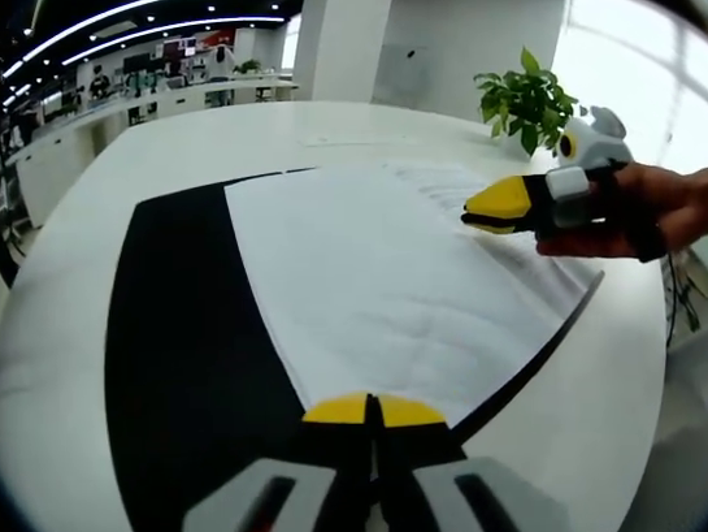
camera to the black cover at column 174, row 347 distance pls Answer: 12.5 cm.
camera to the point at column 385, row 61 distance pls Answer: 286.2 cm.
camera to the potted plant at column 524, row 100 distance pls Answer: 61.7 cm.
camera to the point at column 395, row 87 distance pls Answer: 291.8 cm.
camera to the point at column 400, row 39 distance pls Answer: 254.4 cm.
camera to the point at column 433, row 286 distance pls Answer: 18.2 cm.
